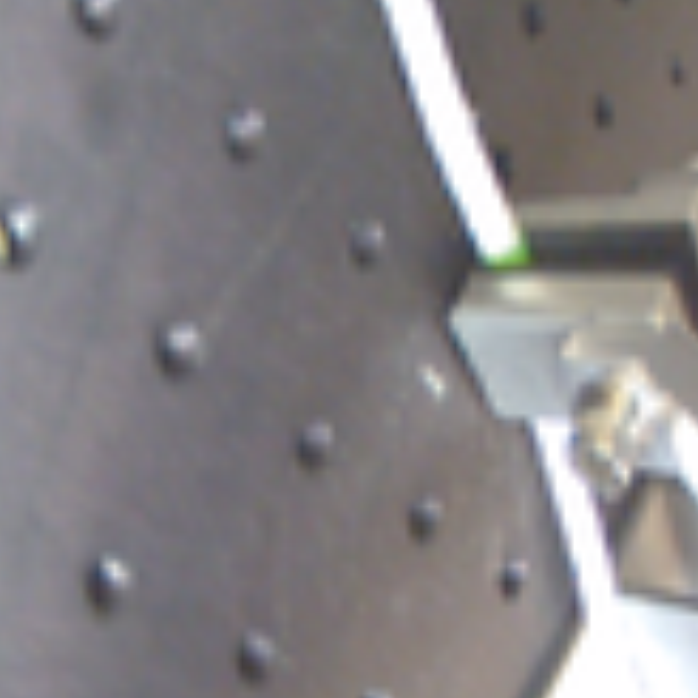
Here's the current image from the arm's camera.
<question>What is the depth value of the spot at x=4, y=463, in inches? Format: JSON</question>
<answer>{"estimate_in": 3.9}</answer>
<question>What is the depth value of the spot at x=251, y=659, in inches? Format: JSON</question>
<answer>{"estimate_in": 5.0}</answer>
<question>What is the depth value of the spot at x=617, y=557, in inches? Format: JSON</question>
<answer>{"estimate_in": 7.0}</answer>
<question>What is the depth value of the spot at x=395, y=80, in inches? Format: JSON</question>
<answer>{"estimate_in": 5.5}</answer>
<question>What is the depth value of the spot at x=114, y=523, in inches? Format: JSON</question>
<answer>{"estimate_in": 4.3}</answer>
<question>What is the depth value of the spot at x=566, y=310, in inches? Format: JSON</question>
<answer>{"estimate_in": 4.9}</answer>
